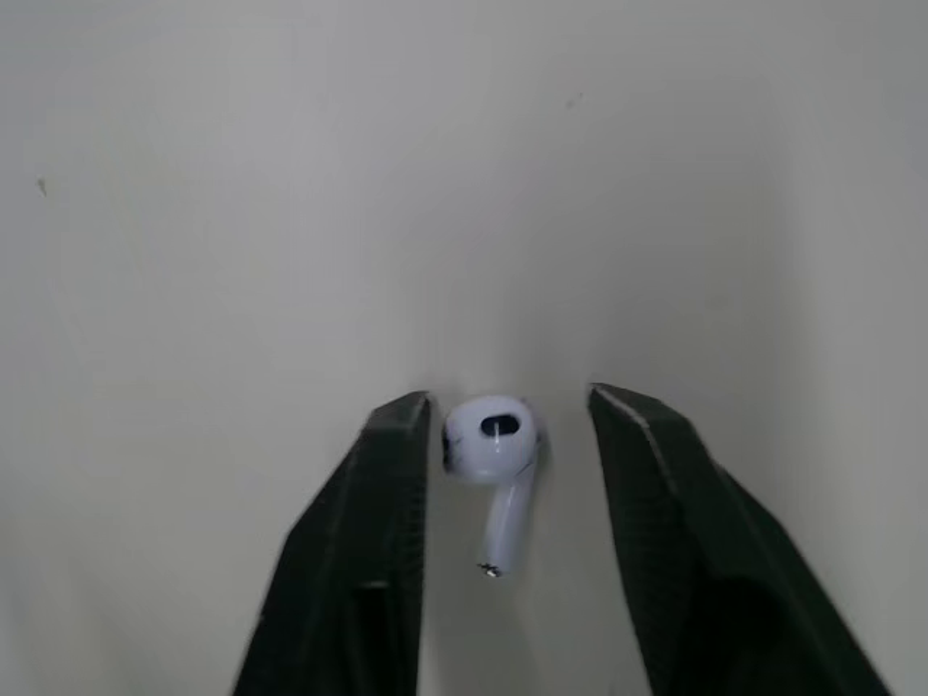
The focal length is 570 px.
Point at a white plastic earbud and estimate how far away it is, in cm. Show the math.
Position in the image: (490, 435)
Edges: (491, 396), (491, 576)
Size in the image = 576 - 396 = 180 px
Actual size ~ 3.4 cm
Depth = focal length * actual size / size in the image = 570 * 3.4 / 180 = 10.8 cm
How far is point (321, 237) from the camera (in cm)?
10.8
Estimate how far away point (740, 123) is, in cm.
10.1
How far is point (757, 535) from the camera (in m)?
0.063
